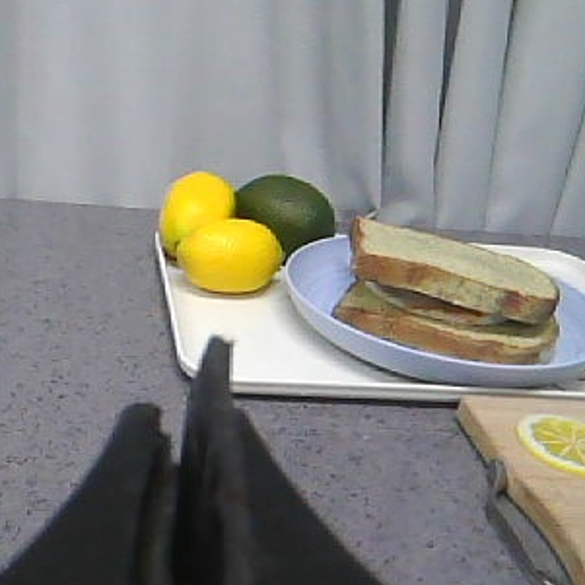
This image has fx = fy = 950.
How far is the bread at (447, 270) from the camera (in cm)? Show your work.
Actual span ≈ 13.7 cm
Edges: (352, 244), (557, 300)
Span in the image = √((557 − 352)² + (300 − 244)²) = 213 px
Distance from the camera = focal length × actual span ÷ span in the image = 950 × 13.7 ÷ 213 = 61.1 cm
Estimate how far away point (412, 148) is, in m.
0.893
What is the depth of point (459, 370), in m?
0.589
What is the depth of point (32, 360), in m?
0.590
